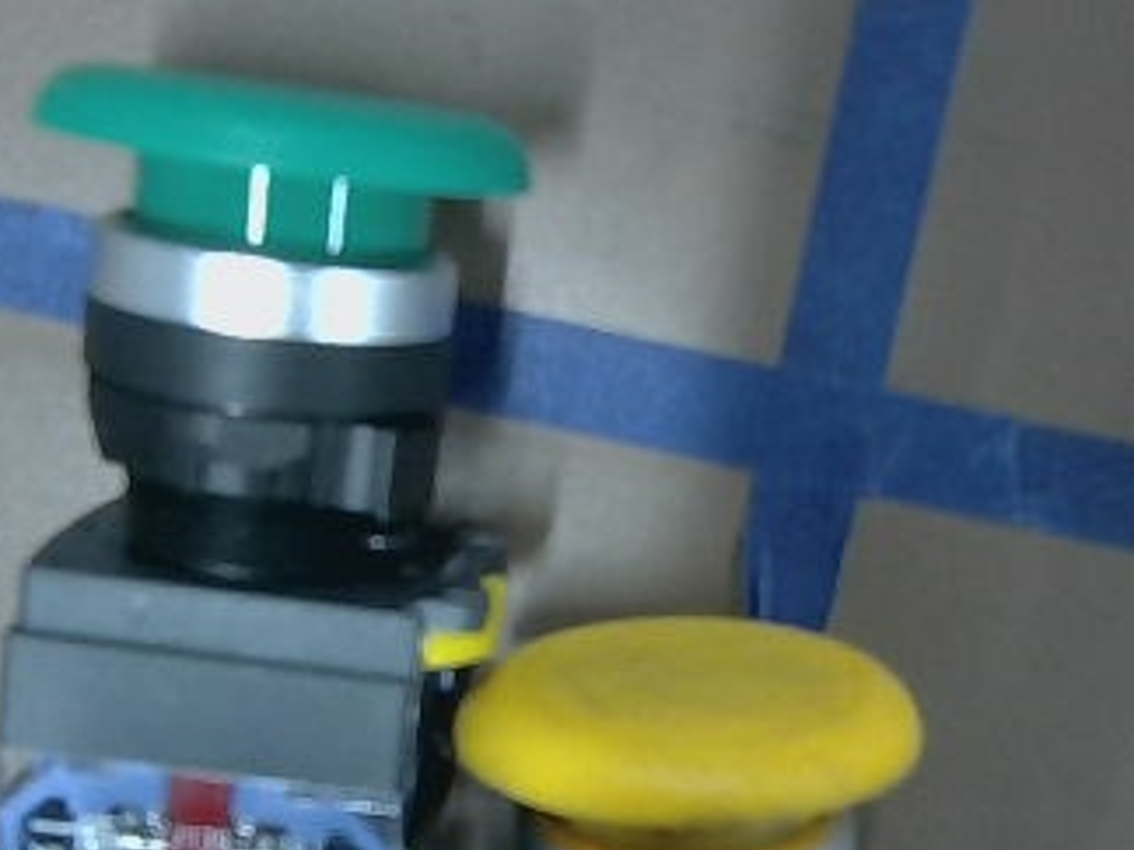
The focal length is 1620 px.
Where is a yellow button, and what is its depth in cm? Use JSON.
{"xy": [652, 725], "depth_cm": 12.6}
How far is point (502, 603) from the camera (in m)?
0.140
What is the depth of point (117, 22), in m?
0.146
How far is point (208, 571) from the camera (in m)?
0.128
